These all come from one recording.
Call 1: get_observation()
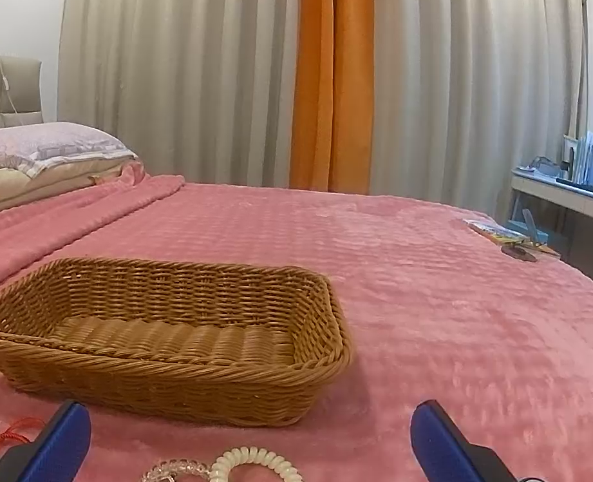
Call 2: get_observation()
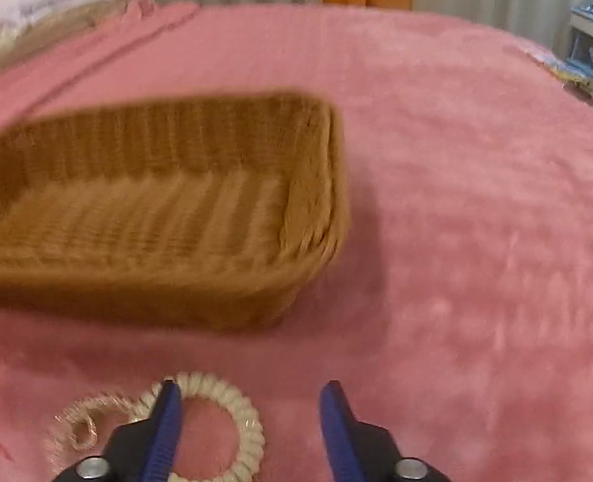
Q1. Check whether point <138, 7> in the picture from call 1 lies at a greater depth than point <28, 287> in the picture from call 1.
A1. Yes

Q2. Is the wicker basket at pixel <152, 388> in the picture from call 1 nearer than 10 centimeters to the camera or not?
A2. No

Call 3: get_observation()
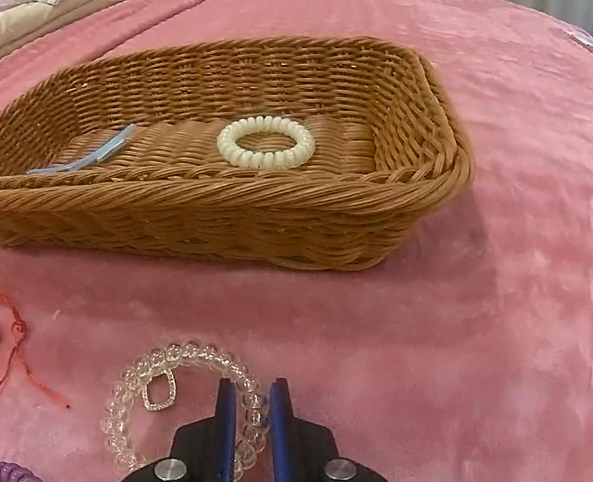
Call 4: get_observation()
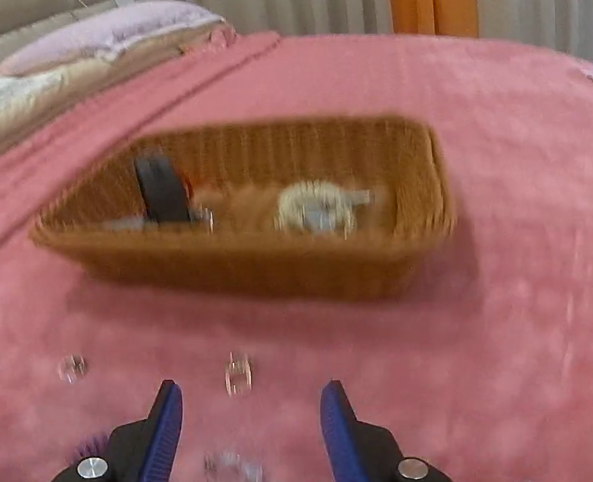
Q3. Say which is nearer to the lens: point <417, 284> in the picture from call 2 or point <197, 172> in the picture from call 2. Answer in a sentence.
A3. Of point <417, 284> in the picture from call 2 and point <197, 172> in the picture from call 2, the camera is closer to point <417, 284> in the picture from call 2.

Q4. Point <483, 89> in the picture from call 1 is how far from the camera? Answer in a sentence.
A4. The z-distance from the camera to point <483, 89> in the picture from call 1 is 193.4 centimeters.

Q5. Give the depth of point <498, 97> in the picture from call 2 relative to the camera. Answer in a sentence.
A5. The camera is separated from point <498, 97> in the picture from call 2 by 46.8 centimeters.

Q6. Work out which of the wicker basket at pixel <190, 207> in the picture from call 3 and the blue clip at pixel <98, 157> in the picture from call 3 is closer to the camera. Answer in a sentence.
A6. In the depth comparison of the wicker basket at pixel <190, 207> in the picture from call 3 and the blue clip at pixel <98, 157> in the picture from call 3, the closer one is the wicker basket.

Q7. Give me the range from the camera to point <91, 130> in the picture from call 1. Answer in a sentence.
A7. Along the camera's viewing axis, point <91, 130> in the picture from call 1 is 125.7 centimeters out.

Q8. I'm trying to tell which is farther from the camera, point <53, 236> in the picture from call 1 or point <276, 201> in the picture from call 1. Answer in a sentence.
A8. Comparing how far point <53, 236> in the picture from call 1 and point <276, 201> in the picture from call 1 are from the camera, the farther is point <276, 201> in the picture from call 1.

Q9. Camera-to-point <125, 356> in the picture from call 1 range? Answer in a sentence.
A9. Relative to the camera, point <125, 356> in the picture from call 1 sits at a depth of 21.0 centimeters.

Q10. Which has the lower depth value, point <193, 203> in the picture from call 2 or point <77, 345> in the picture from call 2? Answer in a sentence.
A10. Depth-wise, of point <193, 203> in the picture from call 2 and point <77, 345> in the picture from call 2, the nearer is point <77, 345> in the picture from call 2.

